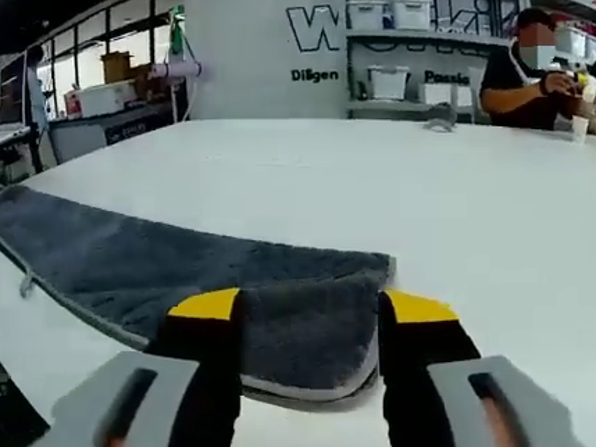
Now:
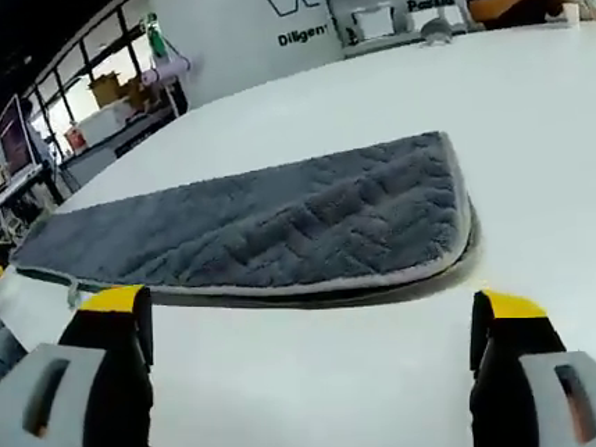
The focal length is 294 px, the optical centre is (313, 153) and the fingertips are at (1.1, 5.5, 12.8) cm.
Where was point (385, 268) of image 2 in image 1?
[288, 381]
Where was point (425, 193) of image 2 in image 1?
[348, 323]
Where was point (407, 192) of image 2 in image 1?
[335, 315]
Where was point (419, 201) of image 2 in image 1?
[341, 328]
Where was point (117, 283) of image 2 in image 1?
[66, 297]
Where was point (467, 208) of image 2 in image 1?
[375, 351]
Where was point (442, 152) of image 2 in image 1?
[382, 283]
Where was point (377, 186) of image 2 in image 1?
[312, 299]
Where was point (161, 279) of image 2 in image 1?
[105, 314]
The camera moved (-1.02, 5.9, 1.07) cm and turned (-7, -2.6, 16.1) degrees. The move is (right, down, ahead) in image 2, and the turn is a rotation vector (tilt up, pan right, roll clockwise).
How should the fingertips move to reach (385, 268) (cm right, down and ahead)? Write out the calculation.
Same point in image 1: (288, 381)
Lens distortion: too large to triangulate
Depth ≈ 14.4 cm
Right of the camera ≈ 3.8 cm
Down from the camera ≈ 6.1 cm
Offset = (right, down, depth) − fingertips = (3.8, 6.1, 14.4) − (1.1, 5.5, 12.8) = (2.7, 0.6, 1.6) cm
Between the fingers? no
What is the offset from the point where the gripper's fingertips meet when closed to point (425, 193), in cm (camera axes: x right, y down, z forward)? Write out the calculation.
Same point in image 1: (348, 323)
Lens distortion: too large to triangulate
Depth ≈ 18.3 cm
Right of the camera ≈ 7.4 cm
Down from the camera ≈ 2.6 cm
Offset = (right, down, depth) − fingertips = (7.4, 2.6, 18.3) − (1.1, 5.5, 12.8) = (6.3, -2.9, 5.5) cm
Between the fingers? no
